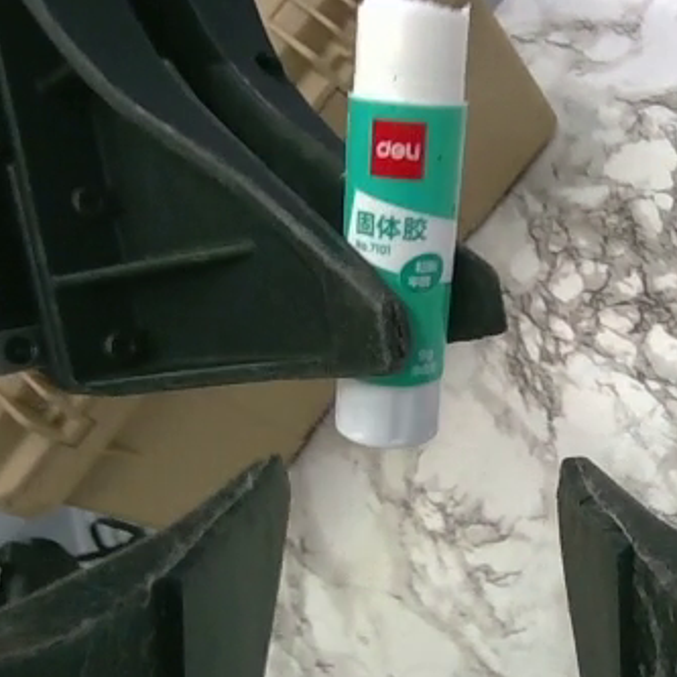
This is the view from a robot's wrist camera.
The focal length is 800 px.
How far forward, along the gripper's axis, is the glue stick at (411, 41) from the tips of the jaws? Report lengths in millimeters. 33 mm
